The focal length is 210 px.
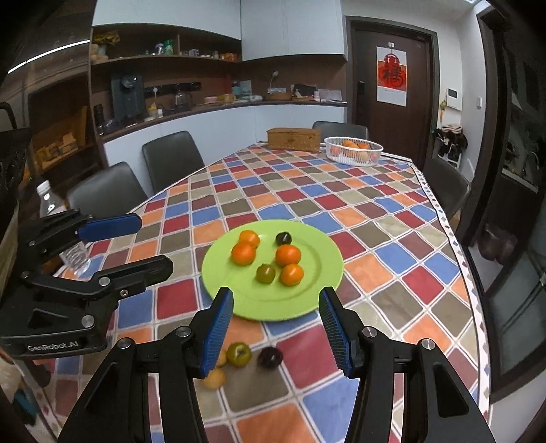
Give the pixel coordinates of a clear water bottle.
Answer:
(73,254)

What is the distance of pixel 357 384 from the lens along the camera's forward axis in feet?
0.580

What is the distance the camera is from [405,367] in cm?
6.2

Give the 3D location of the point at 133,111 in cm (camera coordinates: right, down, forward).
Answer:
(-100.3, -87.1, 103.6)

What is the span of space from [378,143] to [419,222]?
79.33 inches

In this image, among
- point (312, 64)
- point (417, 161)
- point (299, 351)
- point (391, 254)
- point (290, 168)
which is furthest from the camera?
point (417, 161)

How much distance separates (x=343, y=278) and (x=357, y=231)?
13.9cm

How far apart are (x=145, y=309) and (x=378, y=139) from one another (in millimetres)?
2469

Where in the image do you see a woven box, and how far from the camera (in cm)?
[293,139], 91.9 cm

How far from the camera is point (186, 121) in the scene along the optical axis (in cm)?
115.9

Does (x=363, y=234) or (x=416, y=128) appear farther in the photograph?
(x=416, y=128)

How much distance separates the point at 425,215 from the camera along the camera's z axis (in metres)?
0.454

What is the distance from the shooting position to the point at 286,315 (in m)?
0.242

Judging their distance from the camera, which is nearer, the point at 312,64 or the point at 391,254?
the point at 391,254

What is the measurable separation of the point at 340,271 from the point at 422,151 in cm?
231.4

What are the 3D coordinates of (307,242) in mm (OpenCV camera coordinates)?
(54, 14, 363)

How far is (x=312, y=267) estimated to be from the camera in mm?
323

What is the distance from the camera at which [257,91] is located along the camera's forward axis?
6.439 feet

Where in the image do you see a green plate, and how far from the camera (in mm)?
(321,273), 303 mm

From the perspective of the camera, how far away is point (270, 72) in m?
1.777
